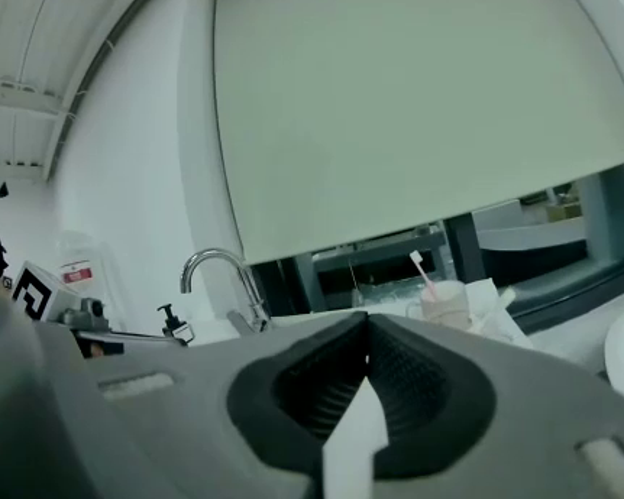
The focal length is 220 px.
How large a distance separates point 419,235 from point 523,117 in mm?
799

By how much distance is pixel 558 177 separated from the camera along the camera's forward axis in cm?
35.7

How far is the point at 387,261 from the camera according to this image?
1.25 metres

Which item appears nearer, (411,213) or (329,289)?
(411,213)

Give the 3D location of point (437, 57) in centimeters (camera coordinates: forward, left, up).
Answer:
(42.5, -35.7, 57.5)

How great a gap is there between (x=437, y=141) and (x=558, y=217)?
270.4cm

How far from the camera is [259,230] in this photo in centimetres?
81.2

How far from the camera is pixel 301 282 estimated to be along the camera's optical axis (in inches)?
46.37

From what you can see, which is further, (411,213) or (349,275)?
(349,275)

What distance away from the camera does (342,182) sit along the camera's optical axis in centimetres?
63.7

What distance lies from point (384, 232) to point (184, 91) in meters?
0.91

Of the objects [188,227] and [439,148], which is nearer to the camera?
[439,148]

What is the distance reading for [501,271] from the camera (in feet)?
3.06

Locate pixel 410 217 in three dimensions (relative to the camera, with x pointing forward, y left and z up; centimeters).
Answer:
(57.1, -27.6, 8.5)

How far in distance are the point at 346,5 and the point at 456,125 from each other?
2.042 ft

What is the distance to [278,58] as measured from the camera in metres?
0.64

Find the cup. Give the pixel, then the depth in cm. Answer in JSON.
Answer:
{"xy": [445, 303], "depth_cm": 32.3}

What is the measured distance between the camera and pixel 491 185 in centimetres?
45.5
